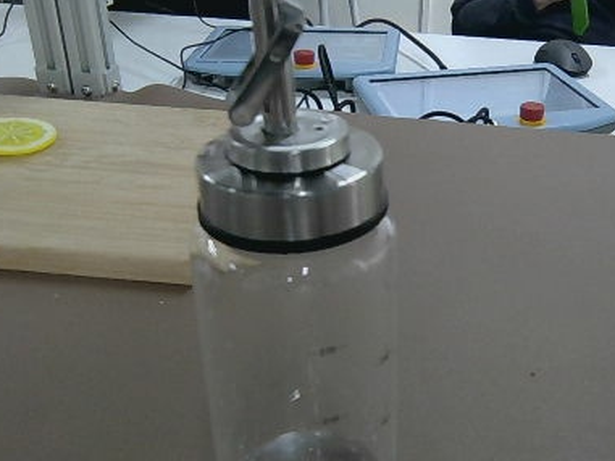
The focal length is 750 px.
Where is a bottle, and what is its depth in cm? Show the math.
Pixel: (292, 261)
Endpoints: (196, 305), (394, 305)
Size in pixels = 394 - 196 = 198 px
Physical size ≈ 5.5 cm
Depth = focal length · physical size / size in pixels = 750 · 5.5 / 198 = 20.8 cm
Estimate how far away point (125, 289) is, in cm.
42.9
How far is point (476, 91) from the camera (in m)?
0.983
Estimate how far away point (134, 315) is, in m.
0.408
